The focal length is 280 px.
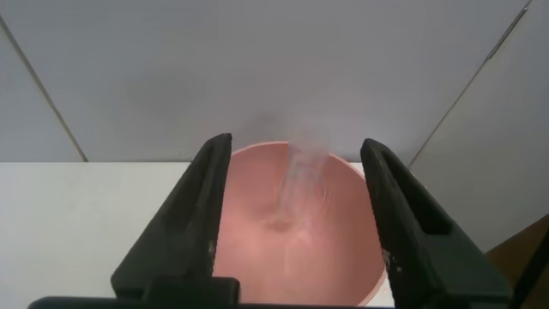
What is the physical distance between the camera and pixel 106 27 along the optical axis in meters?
0.20

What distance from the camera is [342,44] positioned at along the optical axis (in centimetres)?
23.1

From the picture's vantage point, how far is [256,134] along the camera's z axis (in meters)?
0.30

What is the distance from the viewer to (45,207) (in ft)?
0.86

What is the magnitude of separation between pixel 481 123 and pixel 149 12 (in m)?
0.34

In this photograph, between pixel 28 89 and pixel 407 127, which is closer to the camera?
pixel 28 89

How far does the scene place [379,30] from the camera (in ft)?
0.74

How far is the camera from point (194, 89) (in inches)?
9.75

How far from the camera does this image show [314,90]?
26.4cm

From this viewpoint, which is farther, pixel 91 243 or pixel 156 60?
pixel 91 243

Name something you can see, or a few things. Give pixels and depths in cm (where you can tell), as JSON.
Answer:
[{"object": "bowl", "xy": [256, 240], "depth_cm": 24.8}, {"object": "blurred clear tube", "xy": [305, 185]}]

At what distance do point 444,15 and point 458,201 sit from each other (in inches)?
9.80

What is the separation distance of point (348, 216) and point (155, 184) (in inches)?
7.77

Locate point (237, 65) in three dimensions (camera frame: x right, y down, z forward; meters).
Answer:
(-0.030, -0.078, 0.235)

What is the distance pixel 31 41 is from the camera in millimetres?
202

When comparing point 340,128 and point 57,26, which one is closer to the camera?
point 57,26

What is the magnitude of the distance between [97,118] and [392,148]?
325mm

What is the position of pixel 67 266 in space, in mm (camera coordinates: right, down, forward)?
(-172, 91, 231)
